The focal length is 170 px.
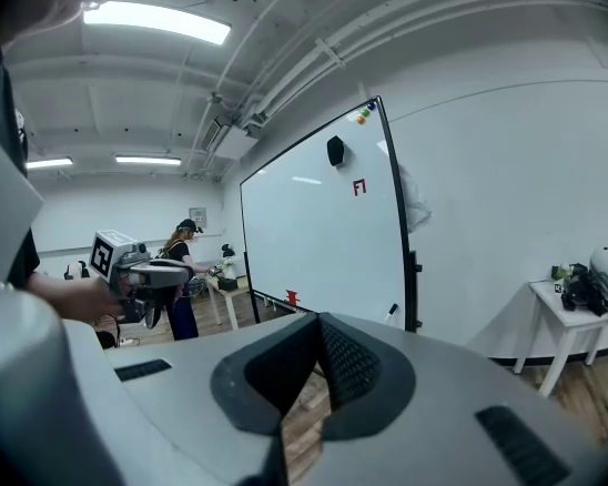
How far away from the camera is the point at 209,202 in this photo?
4.235m

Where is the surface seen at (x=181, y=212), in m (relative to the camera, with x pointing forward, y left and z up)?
(3.826, 3.207, 0.759)

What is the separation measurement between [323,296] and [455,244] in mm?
1100

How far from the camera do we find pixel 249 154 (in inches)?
120.47

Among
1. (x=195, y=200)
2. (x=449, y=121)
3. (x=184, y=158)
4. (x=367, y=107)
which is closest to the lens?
(x=367, y=107)

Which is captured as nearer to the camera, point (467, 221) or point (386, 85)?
point (467, 221)

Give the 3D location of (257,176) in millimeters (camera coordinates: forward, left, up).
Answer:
(1109, 327, 460)

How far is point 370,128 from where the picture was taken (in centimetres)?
51.0

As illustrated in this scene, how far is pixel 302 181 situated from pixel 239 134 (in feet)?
7.540

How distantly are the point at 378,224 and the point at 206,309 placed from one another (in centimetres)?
351.1

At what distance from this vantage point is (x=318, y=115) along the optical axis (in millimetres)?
1744

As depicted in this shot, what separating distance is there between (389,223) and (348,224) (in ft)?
0.536

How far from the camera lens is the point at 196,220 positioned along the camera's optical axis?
4.065 meters

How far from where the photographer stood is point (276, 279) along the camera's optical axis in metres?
1.058

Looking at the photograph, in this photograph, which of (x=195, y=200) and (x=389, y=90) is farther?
(x=195, y=200)

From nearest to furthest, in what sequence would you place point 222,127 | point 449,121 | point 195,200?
point 449,121 < point 222,127 < point 195,200

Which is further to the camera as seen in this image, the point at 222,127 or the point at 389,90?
the point at 222,127

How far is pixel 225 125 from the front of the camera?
6.903ft

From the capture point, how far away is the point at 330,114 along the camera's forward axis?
1.631 metres

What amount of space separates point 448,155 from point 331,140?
3.520 feet

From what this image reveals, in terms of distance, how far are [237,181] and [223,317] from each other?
110.86 inches

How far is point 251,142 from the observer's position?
2.552 meters

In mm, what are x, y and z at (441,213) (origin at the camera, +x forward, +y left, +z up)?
(1044, -1053, 218)
